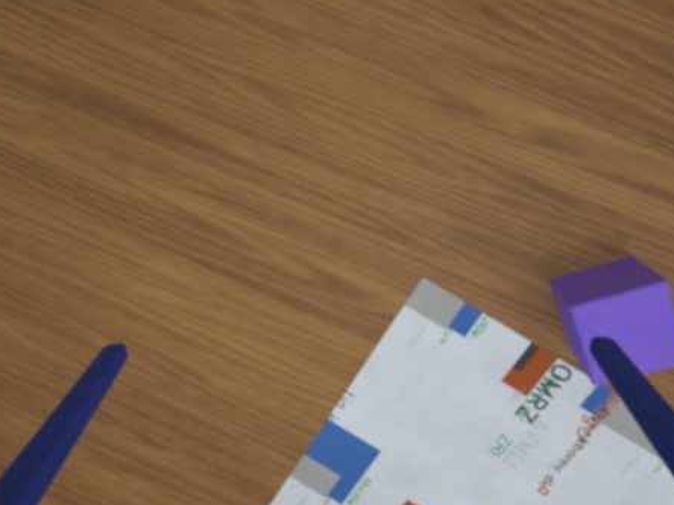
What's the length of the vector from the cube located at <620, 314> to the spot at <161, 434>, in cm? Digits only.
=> 23
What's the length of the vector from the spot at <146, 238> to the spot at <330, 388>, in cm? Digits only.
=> 12
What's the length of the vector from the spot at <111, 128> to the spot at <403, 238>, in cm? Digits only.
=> 14
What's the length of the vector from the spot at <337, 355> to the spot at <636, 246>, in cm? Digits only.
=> 14
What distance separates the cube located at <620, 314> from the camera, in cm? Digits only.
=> 18
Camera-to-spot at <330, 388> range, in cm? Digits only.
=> 25
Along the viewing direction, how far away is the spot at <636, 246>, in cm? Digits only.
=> 21
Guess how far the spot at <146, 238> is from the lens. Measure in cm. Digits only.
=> 25
